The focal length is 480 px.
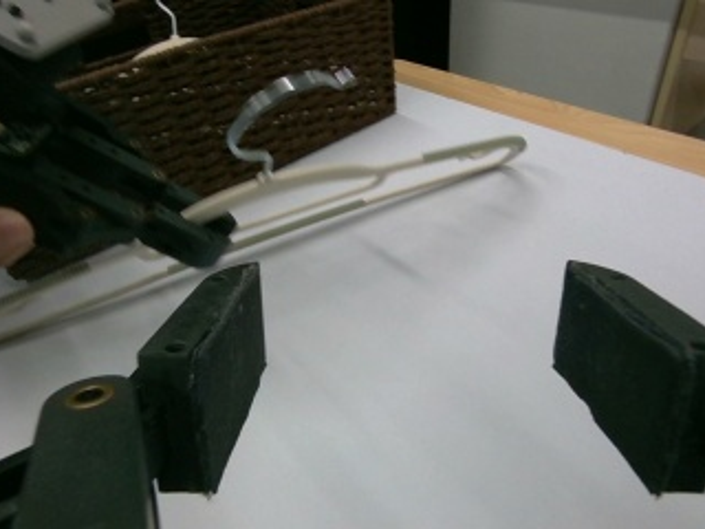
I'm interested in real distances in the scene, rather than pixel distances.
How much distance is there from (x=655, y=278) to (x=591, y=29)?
130.7 cm

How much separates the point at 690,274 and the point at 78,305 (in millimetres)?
398

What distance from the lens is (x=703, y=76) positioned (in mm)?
1351

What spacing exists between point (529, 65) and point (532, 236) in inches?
54.12

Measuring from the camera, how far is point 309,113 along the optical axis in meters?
0.435

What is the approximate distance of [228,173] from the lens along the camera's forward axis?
1.348 feet

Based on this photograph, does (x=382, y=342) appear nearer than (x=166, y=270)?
Yes

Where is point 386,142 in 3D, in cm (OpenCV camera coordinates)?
(3.3, -11.7, 45.6)

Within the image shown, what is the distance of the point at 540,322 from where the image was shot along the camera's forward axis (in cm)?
26.8

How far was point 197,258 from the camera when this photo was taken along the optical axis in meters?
0.253

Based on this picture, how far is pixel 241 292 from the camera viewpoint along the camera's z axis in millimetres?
94

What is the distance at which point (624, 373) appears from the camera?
0.083 metres

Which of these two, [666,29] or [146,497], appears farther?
[666,29]

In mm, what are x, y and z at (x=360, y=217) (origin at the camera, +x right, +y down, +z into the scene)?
(6, -36, 369)

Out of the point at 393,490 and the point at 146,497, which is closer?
the point at 146,497

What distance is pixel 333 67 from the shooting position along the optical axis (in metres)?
0.430

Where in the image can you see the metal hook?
(285,89)

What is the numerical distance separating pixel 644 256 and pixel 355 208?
0.666ft
